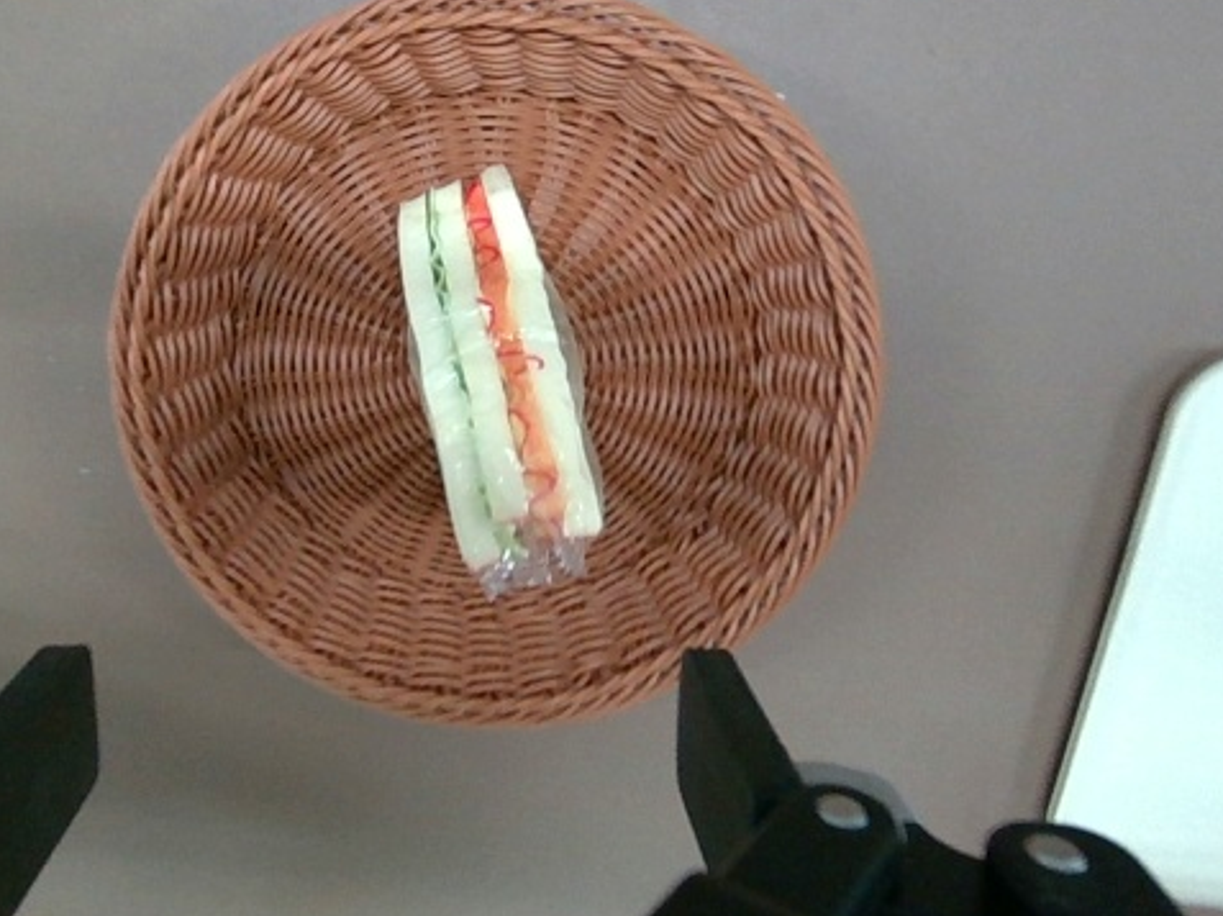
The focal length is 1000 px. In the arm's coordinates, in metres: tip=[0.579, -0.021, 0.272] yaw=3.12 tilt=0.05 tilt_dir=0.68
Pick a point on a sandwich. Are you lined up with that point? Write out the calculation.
Sandwich: at (503, 381)
Spot straight below the gripper: (451, 393)
Gap right in the image ≈ 0.018 m
Gap up in the image ≈ 0.004 m
Image right, in the arm's axes = (cos(yaw), sin(yaw)) = (cos(3.12), sin(3.12)) = (-1.000, 0.022)
Image up, in the arm's axes = (-sin(yaw), cos(yaw)) = (-0.022, -1.000)
Move = gap right × image right + gap up × image up = 0.018 × (-1.000, 0.022) + 0.004 × (-0.022, -1.000) = (-0.018, -0.004) m
Goal = tip + move = (0.579, -0.021) + (-0.018, -0.004) = (0.561, -0.025) m
Distance to move = √((-0.018)² + (-0.004)²) = 0.018 m
Lined up (within 0.02 m)? 0.018 < 0.02, so yes
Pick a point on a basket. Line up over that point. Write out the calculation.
Basket: at (208, 360)
Spot straight below the gripper: (451, 393)
Gap right in the image ≈ -0.105 m
Gap up in the image ≈ -0.004 m
Image right, in the arm's axes = (cos(yaw), sin(yaw)) = (cos(3.12), sin(3.12)) = (-1.000, 0.022)
Image up, in the arm's axes = (-sin(yaw), cos(yaw)) = (-0.022, -1.000)
Move = gap right × image right + gap up × image up = -0.105 × (-1.000, 0.022) + (-0.004) × (-0.022, -1.000) = (0.105, 0.002) m
Goal = tip + move = (0.579, -0.021) + (0.105, 0.002) = (0.684, -0.019) m
Distance to move = √(0.105² + 0.002²) = 0.105 m
Lined up already (within 0.02 m)? 0.105 ≥ 0.02, so no
